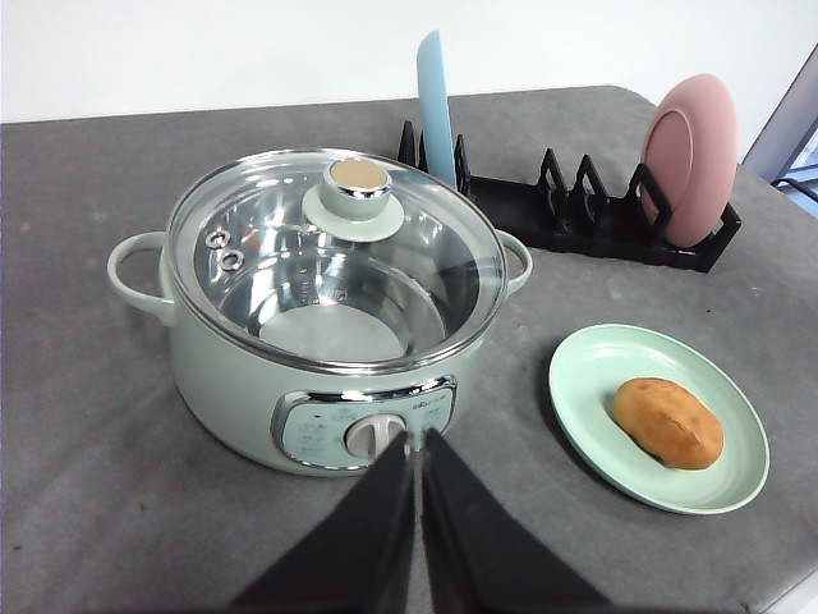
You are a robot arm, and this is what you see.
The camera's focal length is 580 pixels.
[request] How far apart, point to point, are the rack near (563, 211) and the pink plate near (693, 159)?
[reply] 14.8 cm
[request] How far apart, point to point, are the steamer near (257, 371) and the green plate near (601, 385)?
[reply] 35.4 cm
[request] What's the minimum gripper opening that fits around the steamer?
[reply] 27.2 cm
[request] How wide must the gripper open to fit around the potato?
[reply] 6.4 cm
